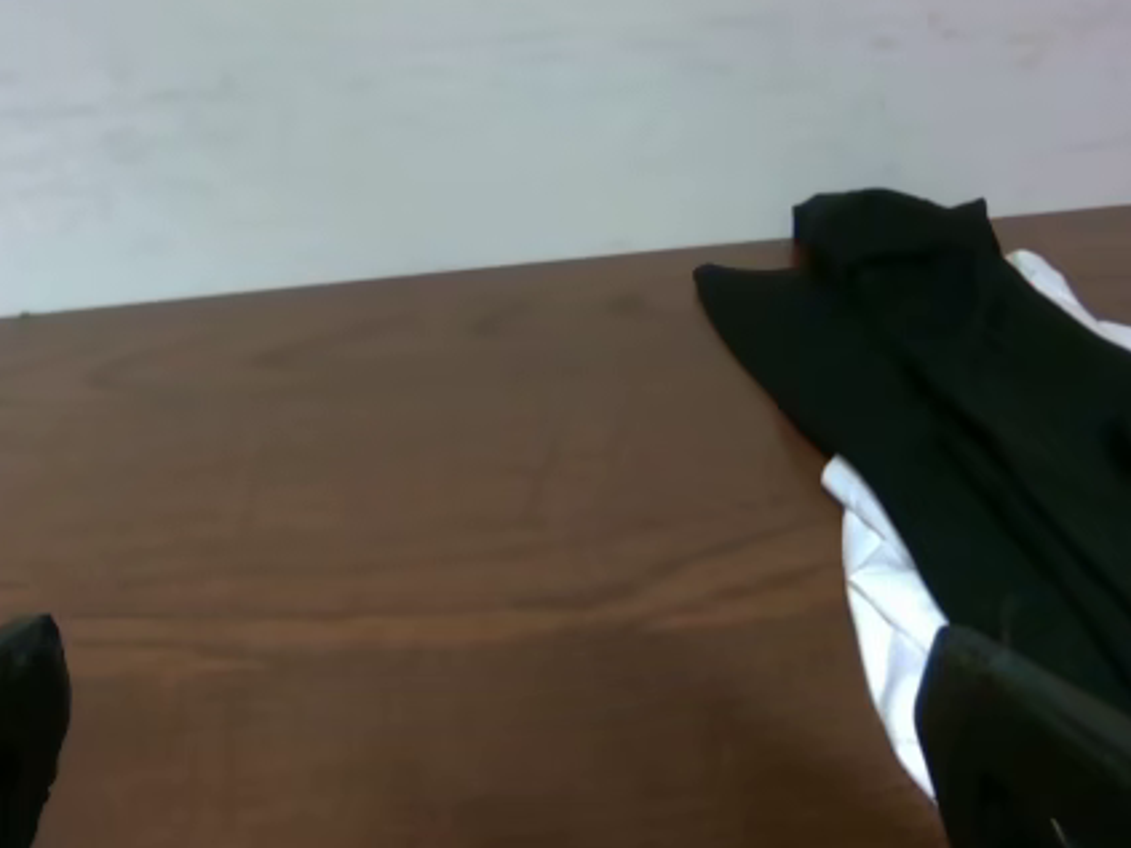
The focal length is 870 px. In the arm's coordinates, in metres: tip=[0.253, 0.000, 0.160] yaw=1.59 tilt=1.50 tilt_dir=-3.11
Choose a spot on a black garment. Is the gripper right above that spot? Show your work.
Black garment: pixel (1121, 539)
Where the gripper would land: below the image
Error right in the image ≈ 0.197 m
Error up in the image ≈ 0.168 m
Image right, in the arm's axes = (cos(yaw), sin(yaw)) = (cos(1.59), sin(1.59)) = (-0.019, 1.000)
Image up, in the arm's axes = (-sin(yaw), cos(yaw)) = (-1.000, -0.019)
Move = error right × image right + error up × image up = 0.197 × (-0.019, 1.000) + 0.168 × (-1.000, -0.019) = (-0.172, 0.194) m
Goal = tip + move = (0.253, 0.000) + (-0.172, 0.194) = (0.081, 0.194) m
Length of the move = √((-0.172)² + 0.194²) = 0.259 m
Lined up (within 0.02 m)? 0.259 ≥ 0.02, so no
